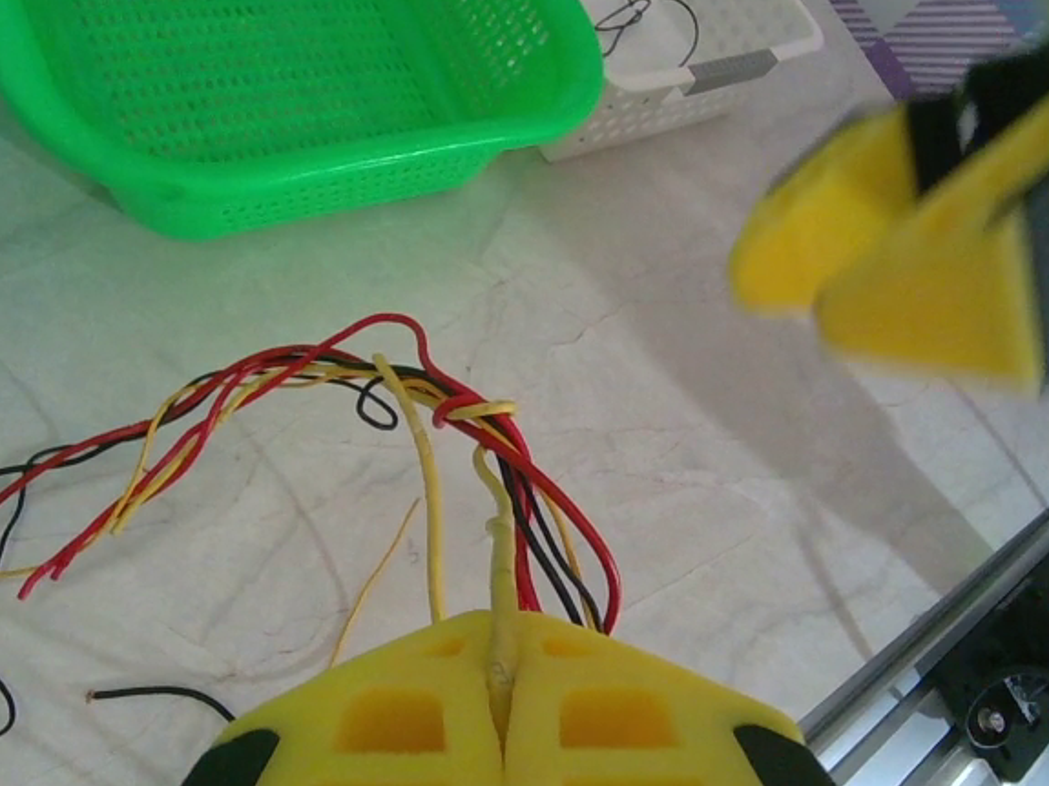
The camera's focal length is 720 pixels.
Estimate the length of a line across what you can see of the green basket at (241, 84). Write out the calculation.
Actual size ≈ 24.7 cm
Edges: (2, 89), (601, 89)
Size in the image = 601 - 2 = 599 px
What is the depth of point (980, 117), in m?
0.183
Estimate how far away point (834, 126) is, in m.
0.593
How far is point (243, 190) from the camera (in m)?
0.259
